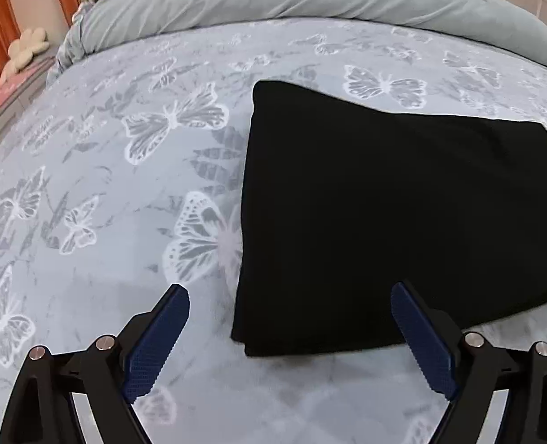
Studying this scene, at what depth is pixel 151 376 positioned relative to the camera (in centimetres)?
7.8

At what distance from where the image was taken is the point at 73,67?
25.28 inches

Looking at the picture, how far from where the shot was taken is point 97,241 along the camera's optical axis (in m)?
0.229

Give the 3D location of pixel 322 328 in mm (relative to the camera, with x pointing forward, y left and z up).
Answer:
(140, -26, -58)

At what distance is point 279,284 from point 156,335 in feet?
0.256

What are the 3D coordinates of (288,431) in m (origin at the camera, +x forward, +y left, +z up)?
(0.135, -0.007, -0.130)

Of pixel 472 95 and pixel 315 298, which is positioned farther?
pixel 472 95

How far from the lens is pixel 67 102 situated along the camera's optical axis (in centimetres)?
45.1

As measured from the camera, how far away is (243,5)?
1.887ft

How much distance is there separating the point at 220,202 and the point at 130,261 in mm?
97

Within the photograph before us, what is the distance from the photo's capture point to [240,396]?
0.151 m

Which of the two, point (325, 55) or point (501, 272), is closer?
point (501, 272)

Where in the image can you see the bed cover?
[110, 184]

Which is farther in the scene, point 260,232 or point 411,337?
point 260,232

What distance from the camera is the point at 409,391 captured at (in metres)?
0.139

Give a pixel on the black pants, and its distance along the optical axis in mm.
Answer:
[402,211], 164 mm

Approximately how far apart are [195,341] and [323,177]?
5.68 inches

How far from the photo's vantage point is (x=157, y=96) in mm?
379

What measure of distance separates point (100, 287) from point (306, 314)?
7.03 inches
